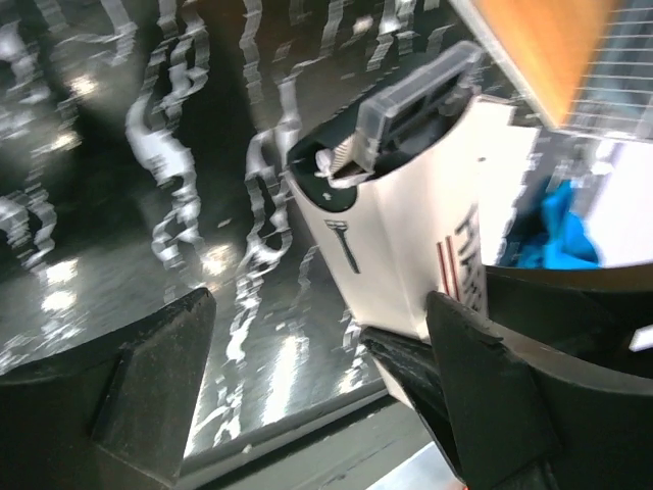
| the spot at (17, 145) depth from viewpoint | 5 inches |
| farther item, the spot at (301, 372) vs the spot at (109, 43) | the spot at (301, 372) |
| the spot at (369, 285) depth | 6 inches |
